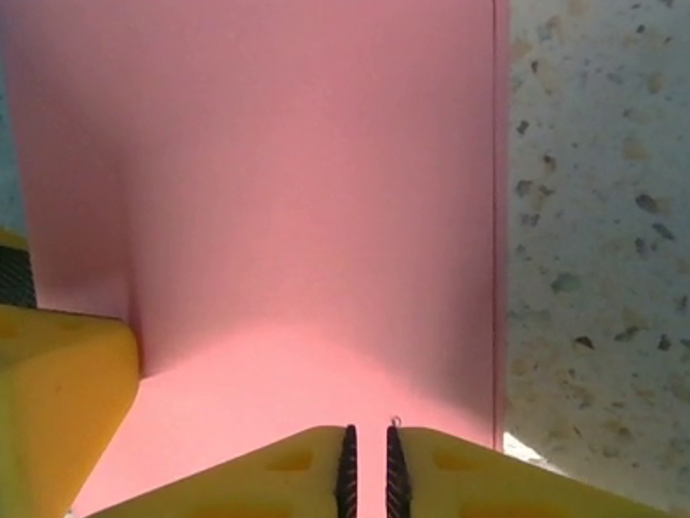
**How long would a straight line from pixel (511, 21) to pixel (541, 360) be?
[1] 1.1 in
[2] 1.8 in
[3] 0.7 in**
2

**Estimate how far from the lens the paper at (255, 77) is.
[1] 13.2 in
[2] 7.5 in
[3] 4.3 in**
3

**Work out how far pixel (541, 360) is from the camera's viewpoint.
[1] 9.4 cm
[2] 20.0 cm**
1

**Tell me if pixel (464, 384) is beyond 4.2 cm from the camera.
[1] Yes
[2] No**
1

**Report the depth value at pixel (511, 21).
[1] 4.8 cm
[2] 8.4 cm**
2

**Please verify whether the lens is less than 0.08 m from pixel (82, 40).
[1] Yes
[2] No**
2

